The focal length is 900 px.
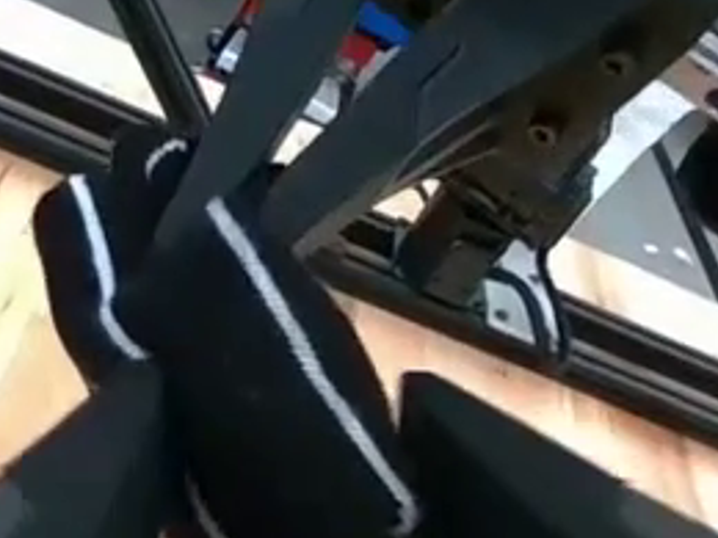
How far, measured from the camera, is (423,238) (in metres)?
0.560

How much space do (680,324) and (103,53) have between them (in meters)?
0.479

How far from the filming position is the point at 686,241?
2694 millimetres

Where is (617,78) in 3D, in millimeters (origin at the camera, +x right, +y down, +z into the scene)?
(39, -30, 148)

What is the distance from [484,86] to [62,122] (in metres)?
0.451

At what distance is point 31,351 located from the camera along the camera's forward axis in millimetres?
413

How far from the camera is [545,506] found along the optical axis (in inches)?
2.96

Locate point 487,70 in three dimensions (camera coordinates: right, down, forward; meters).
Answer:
(0.018, -0.029, 0.135)

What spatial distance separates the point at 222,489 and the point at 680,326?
2.201 feet

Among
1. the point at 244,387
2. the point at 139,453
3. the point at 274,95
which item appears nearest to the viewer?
the point at 139,453

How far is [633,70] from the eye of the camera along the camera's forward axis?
0.146 meters

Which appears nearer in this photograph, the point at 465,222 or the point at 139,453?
the point at 139,453

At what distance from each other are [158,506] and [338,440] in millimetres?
20

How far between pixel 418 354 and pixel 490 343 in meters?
0.056

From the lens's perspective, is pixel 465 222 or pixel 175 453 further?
pixel 465 222

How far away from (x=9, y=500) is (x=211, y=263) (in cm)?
4.7

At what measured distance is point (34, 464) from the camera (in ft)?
0.240

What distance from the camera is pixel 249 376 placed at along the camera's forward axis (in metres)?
0.103

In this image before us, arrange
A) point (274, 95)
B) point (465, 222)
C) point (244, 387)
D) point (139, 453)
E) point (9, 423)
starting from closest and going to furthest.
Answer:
point (139, 453), point (244, 387), point (274, 95), point (9, 423), point (465, 222)

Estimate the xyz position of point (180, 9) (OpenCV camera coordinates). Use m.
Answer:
(-0.449, -0.652, 2.200)

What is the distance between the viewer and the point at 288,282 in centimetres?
10.7

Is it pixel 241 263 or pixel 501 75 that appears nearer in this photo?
pixel 241 263

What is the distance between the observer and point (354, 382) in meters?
0.101
